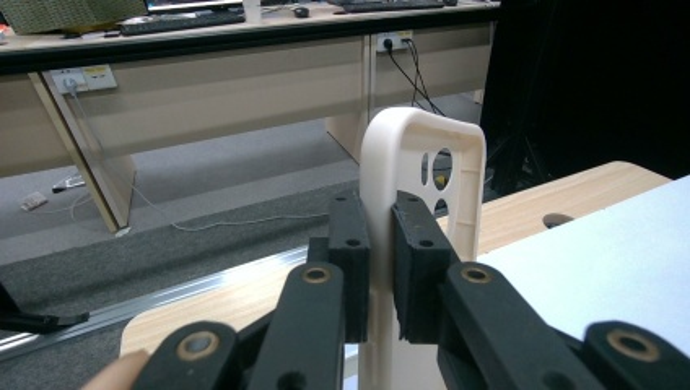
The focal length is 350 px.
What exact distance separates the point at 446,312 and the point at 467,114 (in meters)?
2.476

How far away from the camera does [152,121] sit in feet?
4.649

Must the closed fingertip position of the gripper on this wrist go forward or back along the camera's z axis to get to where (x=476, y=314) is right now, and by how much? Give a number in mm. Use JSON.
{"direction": "back", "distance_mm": 54}

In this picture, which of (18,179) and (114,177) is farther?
(18,179)

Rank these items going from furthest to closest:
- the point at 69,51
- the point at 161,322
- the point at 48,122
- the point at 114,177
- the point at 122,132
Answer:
the point at 114,177, the point at 122,132, the point at 48,122, the point at 69,51, the point at 161,322

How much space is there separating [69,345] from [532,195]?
1.314 meters

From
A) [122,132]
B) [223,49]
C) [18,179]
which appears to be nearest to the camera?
[223,49]

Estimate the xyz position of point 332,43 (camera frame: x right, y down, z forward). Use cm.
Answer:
(-4.9, -64.8, 149.2)

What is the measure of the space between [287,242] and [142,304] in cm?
54.5

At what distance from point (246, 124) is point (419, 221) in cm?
158.6

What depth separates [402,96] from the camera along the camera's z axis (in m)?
1.744

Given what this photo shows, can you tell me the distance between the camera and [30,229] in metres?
1.553

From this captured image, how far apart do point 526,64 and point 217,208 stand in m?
1.416

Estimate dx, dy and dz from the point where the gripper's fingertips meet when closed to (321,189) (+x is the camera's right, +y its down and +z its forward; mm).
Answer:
(-123, -39, 1642)

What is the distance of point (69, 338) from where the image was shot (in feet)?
3.531

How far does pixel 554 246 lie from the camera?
0.421 m

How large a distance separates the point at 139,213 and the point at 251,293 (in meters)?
1.497

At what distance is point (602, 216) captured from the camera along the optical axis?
1.515 feet

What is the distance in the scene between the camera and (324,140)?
2203 mm

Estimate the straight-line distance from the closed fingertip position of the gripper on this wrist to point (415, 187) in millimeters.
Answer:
56

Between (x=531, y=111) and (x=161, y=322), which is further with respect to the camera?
(x=531, y=111)

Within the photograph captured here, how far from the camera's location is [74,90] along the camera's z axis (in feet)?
3.988

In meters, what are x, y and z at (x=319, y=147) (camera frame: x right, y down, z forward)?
(-0.148, -0.294, 2.137)

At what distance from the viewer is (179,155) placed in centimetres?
211.7

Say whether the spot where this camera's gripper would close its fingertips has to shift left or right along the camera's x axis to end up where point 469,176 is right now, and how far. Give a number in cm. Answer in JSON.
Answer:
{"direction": "right", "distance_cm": 6.2}

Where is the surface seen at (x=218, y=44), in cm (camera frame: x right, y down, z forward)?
(-34.7, -41.8, 97.1)
